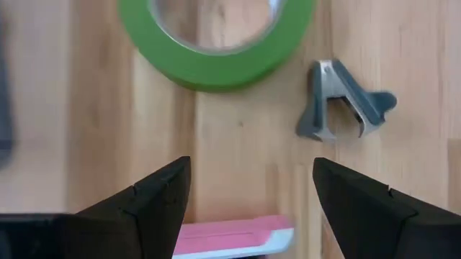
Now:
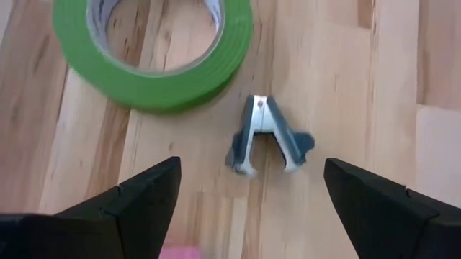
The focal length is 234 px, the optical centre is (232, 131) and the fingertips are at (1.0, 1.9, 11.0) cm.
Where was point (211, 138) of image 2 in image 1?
[278, 111]
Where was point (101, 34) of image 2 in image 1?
[163, 19]
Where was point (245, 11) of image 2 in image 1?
out of view
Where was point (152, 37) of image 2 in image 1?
[207, 14]
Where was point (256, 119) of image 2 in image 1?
[326, 84]
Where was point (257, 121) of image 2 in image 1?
[327, 86]
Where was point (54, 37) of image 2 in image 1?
[115, 29]
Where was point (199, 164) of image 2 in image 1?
[270, 137]
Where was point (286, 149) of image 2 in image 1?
[361, 111]
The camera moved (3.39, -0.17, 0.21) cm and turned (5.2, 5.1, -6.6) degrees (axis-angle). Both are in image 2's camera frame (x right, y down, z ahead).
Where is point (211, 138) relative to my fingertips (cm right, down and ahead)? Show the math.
Match in image 1: (278, 111)
Lens distortion: small
Corrected for the turn = (278, 111) rotated by (-5.2, -5.1, 6.6) degrees = (257, 137)
Disparity in x = 257 - 211 = 46 px
Pixels from centre = 257 - 232 = 25 px
Depth = (focal length * move right - pixels from centre * move ahead) / disparity = (234 * 3.39 - 25 * 0.21) / 46 = (793.26 - 5.25) / 46 = 788.01 / 46 = 17.1 cm
Right of the camera = (x - centre x) * depth / focal length = (211 - 232) * 17.1 / 234 = -1.5 cm
Down from the camera = (y - centre y) * depth / focal length = (138 - 131) * 17.1 / 234 = 0.5 cm
From the fingertips = (right, down, depth) - fingertips = (-1.5, 0.5, 17.1) - (1.0, 1.9, 11.0) = (-2.5, -1.4, 6.1) cm
If I closed now, would that point be between the fingertips? no
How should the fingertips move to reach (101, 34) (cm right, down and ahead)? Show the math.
Match in image 1: (163, 19)
Lens distortion: small
Corrected for the turn = (163, 19) rotated by (-5.2, -5.1, 6.6) degrees = (155, 33)
Disparity in x = 155 - 101 = 54 px
Pixels from centre = 155 - 232 = -77 px
Depth = (focal length * move right - pixels from centre * move ahead) / disparity = (234 * 3.39 - (-77) * 0.21) / 54 = (793.26 - (-16.17)) / 54 = 809.43 / 54 = 15.0 cm
Right of the camera = (x - centre x) * depth / focal length = (101 - 232) * 15.0 / 234 = -8.4 cm
Down from the camera = (y - centre y) * depth / focal length = (34 - 131) * 15.0 / 234 = -6.2 cm
From the fingertips = (right, down, depth) - fingertips = (-8.4, -6.2, 15.0) - (1.0, 1.9, 11.0) = (-9.4, -8.1, 4.0) cm
If I closed now, would that point be between the fingertips? no
